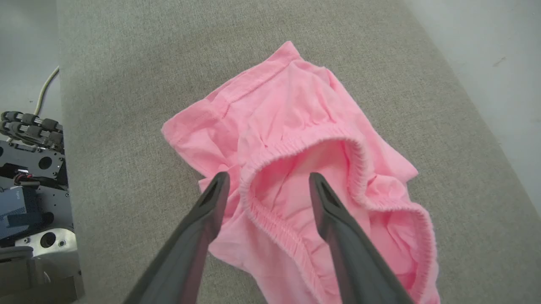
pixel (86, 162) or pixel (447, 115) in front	pixel (86, 162)
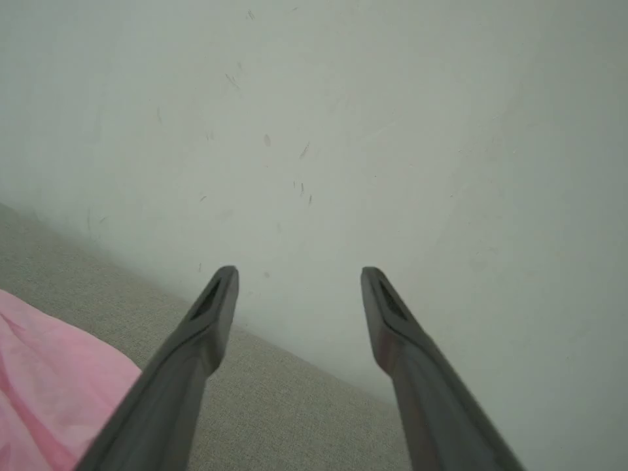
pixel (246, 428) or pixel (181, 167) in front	pixel (246, 428)
